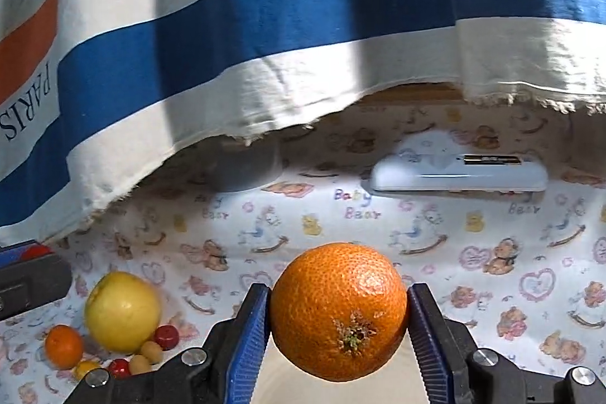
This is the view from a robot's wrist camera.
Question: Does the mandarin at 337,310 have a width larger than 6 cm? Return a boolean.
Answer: False

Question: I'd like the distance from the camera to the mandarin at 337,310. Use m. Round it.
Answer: Roughly 0.10 m.

